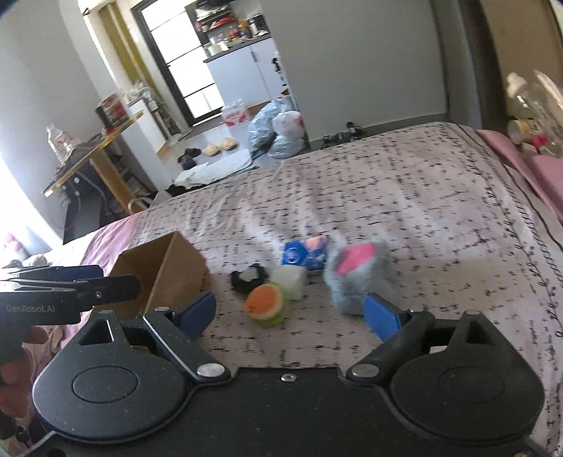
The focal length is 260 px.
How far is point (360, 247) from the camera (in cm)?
28.5
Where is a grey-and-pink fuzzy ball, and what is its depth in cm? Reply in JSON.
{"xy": [355, 272], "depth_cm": 26.4}
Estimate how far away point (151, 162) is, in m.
1.745
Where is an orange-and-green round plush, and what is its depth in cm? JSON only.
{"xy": [264, 305], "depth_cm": 30.6}
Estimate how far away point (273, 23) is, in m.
1.056
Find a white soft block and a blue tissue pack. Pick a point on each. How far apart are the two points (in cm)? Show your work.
White soft block: at (291, 280), depth ≈ 32.5 cm
Blue tissue pack: at (305, 251), depth ≈ 36.5 cm
Difference across the image ≈ 3.9 cm
Depth difference = 36.5 - 32.5 = 4.0 cm
Total distance = √(difference across the image² + depth difference²) = √(3.9² + 4.0²) = 5.6 cm
